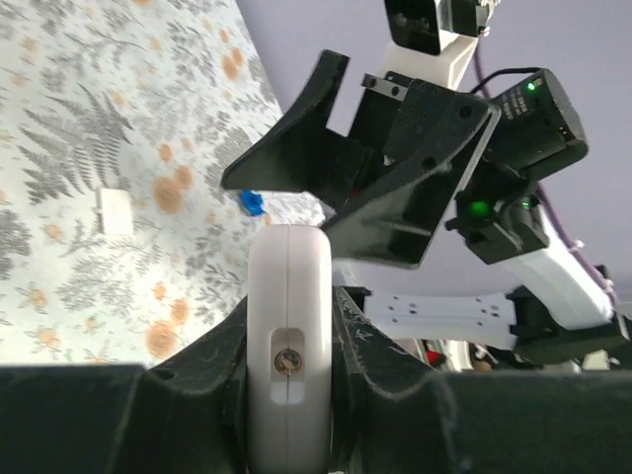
the camera and point (539, 287) less than 40 inches apart? Reply YES or NO.
Answer:
YES
Would point (264, 444) be farther from the viewpoint than point (530, 230)? Reply YES or NO.
Answer:
NO
From this vantage point, how far off is point (358, 153), in inches? Reply in plain English.
Answer:
Roughly 11.4 inches from the viewpoint.
Is it point (521, 238) or point (590, 97) that's farther from the camera? Reply in plain English.
Answer:
Point (590, 97) lies farther out.
